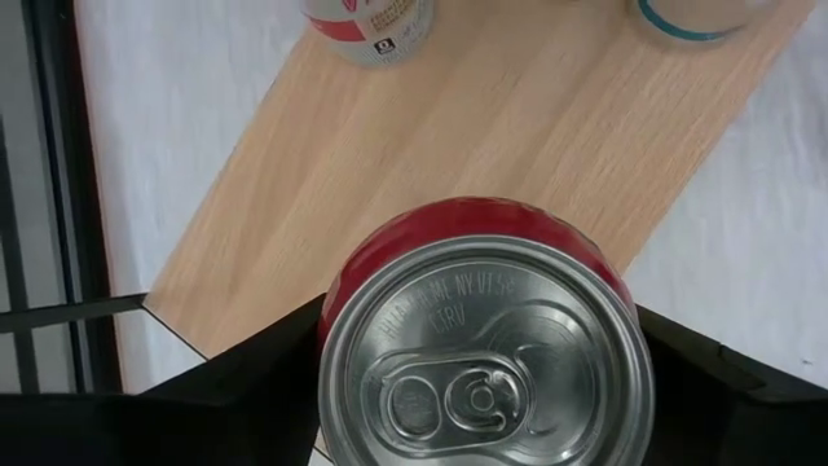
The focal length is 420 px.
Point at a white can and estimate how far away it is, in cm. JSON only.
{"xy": [375, 30], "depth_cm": 17.3}
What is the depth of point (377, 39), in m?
0.178
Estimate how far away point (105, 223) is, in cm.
28.5
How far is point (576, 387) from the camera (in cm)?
6.9
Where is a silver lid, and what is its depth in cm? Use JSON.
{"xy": [487, 370], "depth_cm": 6.9}
